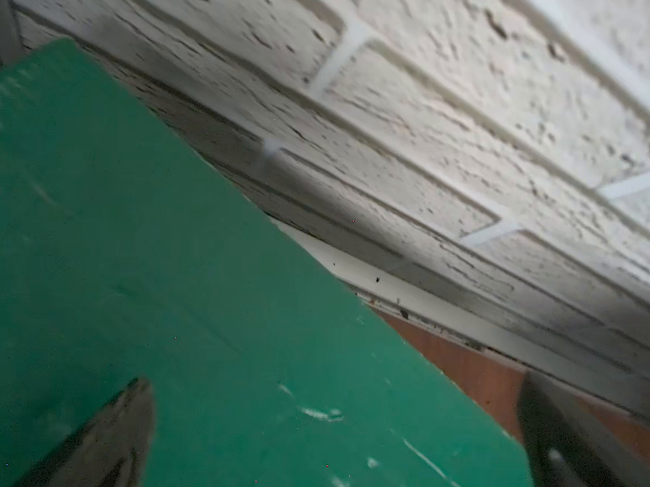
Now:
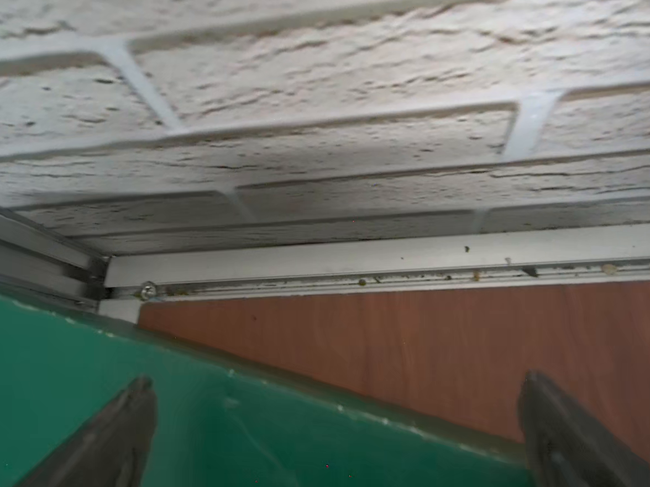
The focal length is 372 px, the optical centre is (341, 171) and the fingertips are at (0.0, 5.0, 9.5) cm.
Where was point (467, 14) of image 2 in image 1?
[536, 170]
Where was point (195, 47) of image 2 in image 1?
[406, 75]
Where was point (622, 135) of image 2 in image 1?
[517, 263]
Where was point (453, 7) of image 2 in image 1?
[536, 163]
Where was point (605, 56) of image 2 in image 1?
[555, 226]
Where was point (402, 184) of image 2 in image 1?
[389, 219]
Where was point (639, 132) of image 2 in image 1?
[524, 267]
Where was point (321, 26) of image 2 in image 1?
[478, 123]
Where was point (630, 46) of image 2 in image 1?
[567, 229]
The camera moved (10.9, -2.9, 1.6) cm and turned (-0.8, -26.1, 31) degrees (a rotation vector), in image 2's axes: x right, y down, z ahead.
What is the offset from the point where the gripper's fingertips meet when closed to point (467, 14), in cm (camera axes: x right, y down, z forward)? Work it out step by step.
Same point in image 1: (536, 170)
Lens distortion: small
With the camera's turn undone = (536, 170) rotated by (0.8, 26.1, -31) degrees = (786, -44)
Parallax in x = 786 − 467 = 319 px
Pixels from centre = 786 − 341 = 445 px
Depth = (focal length × move right − pixels from centre × move ahead) ÷ parallax = (372 × 10.9 − 445 × 1.6) ÷ 319 = (4054.8 − 712) ÷ 319 = 3342.8 ÷ 319 = 10.5 cm
Right of the camera ≈ 3.6 cm
Down from the camera ≈ -4.2 cm
Offset = (right, down, depth) − fingertips = (3.6, -4.2, 10.5) − (0.0, 5.0, 9.5) = (3.6, -9.2, 1.0) cm
Would the fingertips close on that exact spot? no
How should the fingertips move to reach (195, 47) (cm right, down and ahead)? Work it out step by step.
Same point in image 1: (406, 75)
Lens distortion: small
With the camera's turn undone = (406, 75) rotated by (0.8, 26.1, -31) degrees = (523, -20)
Parallax in x = 523 − 195 = 328 px
Pixels from centre = 523 − 341 = 182 px
Depth = (focal length × move right − pixels from centre × move ahead) ÷ parallax = (372 × 10.9 − 182 × 1.6) ÷ 328 = (4054.8 − 291.2) ÷ 328 = 3763.6 ÷ 328 = 11.5 cm
Right of the camera ≈ -4.5 cm
Down from the camera ≈ -3.6 cm
Offset = (right, down, depth) − fingertips = (-4.5, -3.6, 11.5) − (0.0, 5.0, 9.5) = (-4.5, -8.6, 2.0) cm
Would the fingertips close on that exact spot? no
